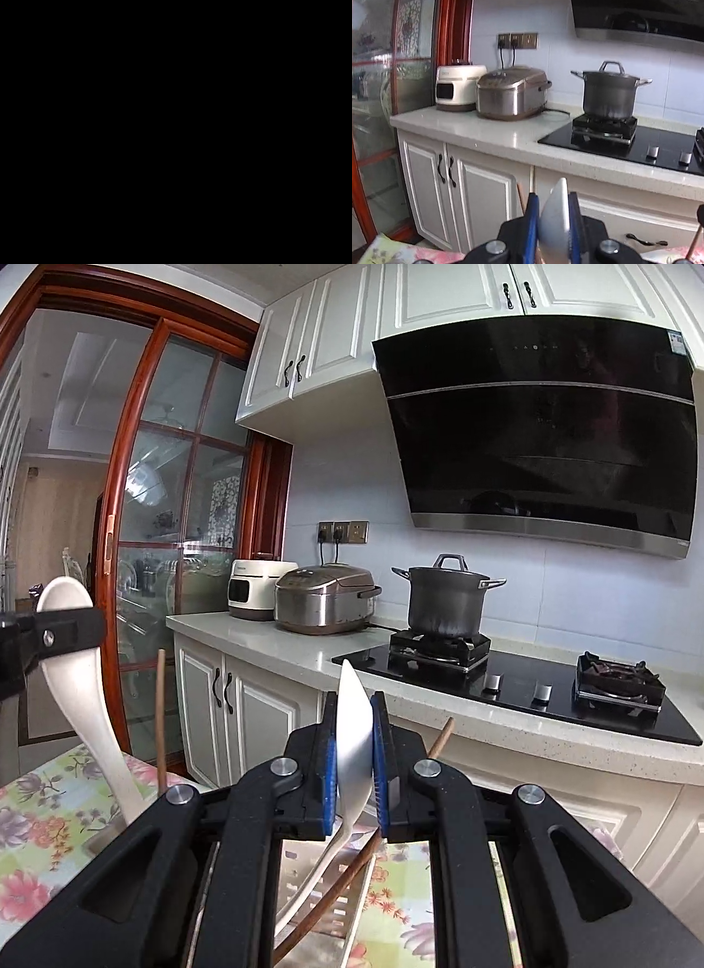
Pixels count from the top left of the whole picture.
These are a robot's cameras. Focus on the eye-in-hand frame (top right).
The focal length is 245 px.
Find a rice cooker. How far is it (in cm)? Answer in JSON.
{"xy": [510, 94], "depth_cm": 94.6}
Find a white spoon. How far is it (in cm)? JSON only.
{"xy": [556, 228], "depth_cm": 10.4}
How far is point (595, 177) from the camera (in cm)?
62.4
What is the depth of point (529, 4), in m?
1.173
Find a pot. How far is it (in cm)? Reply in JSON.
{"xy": [610, 94], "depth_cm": 78.5}
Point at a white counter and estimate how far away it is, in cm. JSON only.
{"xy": [482, 134], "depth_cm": 81.6}
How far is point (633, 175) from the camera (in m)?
0.582
